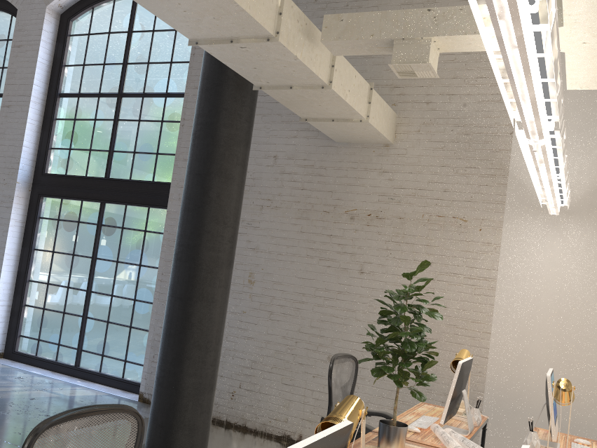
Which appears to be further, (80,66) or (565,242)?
(80,66)

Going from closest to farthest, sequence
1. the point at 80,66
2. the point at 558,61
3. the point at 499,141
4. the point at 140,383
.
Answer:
the point at 558,61
the point at 499,141
the point at 140,383
the point at 80,66

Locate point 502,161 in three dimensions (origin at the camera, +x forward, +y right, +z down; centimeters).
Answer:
(562, 182, -56)

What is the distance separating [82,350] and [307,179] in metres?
3.69

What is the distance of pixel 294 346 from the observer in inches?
244

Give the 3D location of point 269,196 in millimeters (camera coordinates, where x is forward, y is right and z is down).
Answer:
(6521, -307, -287)

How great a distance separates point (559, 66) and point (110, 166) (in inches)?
256

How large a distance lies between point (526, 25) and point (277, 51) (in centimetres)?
227

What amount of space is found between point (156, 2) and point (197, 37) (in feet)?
1.60

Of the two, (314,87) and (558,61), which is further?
(314,87)

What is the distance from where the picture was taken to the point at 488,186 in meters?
5.64

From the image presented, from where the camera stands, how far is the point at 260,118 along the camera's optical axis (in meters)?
6.69

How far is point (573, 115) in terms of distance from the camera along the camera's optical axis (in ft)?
17.8

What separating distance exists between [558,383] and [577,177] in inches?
89.2

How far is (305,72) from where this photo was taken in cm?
423

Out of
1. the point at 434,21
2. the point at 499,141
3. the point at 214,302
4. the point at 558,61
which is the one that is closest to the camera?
the point at 558,61

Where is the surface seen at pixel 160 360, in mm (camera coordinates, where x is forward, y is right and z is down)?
(5179, -1162, 1147)

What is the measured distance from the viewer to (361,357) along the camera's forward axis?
5911 mm

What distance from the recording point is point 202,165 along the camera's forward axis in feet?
17.1

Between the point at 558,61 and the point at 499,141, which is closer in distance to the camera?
the point at 558,61

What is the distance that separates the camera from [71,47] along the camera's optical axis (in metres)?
8.42

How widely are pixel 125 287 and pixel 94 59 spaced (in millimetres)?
3110

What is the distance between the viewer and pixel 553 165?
3.67 meters
